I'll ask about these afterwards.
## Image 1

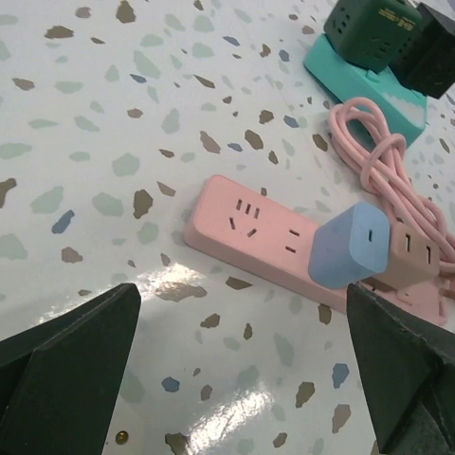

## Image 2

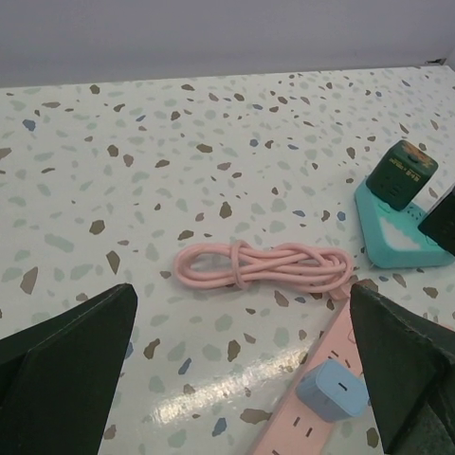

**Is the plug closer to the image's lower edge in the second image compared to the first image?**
yes

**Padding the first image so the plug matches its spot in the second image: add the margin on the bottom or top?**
top

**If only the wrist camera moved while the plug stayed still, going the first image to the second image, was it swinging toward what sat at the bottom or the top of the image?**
the top

